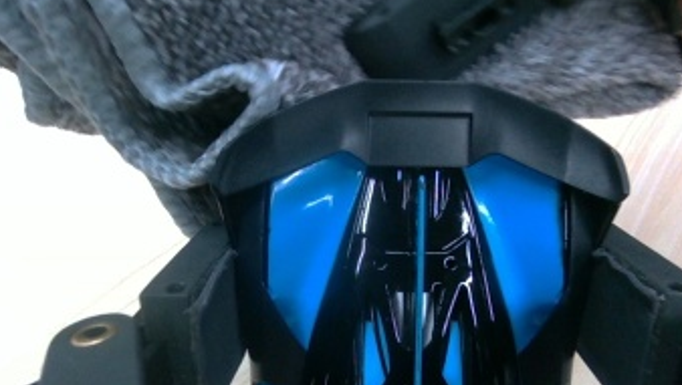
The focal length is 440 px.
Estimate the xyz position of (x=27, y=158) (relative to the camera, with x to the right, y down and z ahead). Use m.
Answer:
(-0.184, -0.020, 0.266)

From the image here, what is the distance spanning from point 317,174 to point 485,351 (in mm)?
41

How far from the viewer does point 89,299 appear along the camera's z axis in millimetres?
215

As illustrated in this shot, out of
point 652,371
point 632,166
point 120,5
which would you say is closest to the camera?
point 652,371

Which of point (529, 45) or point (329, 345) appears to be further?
point (529, 45)

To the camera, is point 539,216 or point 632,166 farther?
point 632,166

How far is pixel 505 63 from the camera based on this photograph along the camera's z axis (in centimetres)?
10.0

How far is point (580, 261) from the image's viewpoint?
0.074 m

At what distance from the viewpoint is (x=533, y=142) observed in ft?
0.235

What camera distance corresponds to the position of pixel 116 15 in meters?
0.082

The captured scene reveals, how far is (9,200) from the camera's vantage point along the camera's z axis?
24.6cm

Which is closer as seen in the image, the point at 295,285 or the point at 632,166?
the point at 295,285

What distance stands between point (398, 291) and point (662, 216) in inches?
11.25

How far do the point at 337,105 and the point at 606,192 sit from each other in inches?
1.86

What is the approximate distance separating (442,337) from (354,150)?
1.36 inches

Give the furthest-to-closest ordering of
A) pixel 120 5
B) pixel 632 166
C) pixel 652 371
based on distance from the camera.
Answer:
pixel 632 166
pixel 120 5
pixel 652 371

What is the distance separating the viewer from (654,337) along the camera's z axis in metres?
0.057

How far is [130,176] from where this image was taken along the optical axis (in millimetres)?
263

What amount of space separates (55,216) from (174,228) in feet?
0.209

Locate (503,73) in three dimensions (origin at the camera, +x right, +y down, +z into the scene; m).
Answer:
(0.038, -0.028, 0.101)

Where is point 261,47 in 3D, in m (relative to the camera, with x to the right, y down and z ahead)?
(-0.016, -0.029, 0.090)

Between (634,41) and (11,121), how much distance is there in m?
0.329

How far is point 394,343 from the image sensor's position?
7.3 cm
